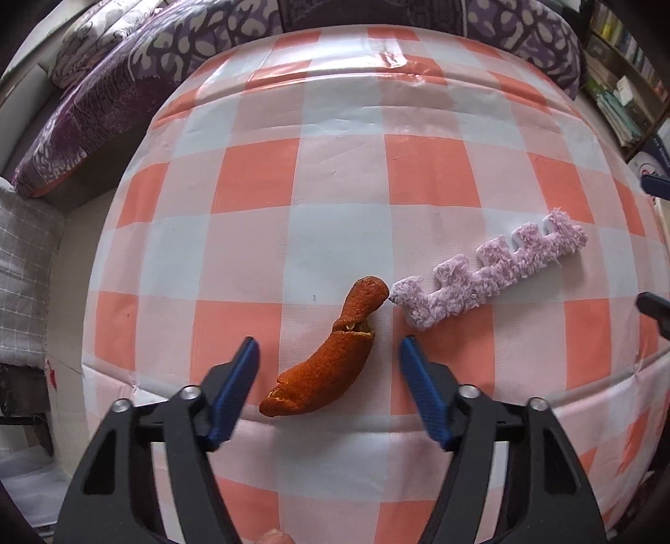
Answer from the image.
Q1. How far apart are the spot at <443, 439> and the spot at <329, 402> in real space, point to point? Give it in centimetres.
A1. 5.7cm

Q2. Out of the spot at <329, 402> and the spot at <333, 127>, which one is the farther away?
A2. the spot at <333, 127>

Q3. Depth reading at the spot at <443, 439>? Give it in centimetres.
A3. 6.2cm

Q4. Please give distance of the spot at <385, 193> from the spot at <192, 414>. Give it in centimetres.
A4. 13.9cm

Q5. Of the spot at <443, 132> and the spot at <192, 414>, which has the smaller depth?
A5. the spot at <192, 414>

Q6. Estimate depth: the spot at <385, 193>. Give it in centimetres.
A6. 13.9cm

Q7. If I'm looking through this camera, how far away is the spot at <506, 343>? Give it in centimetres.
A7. 10.9cm

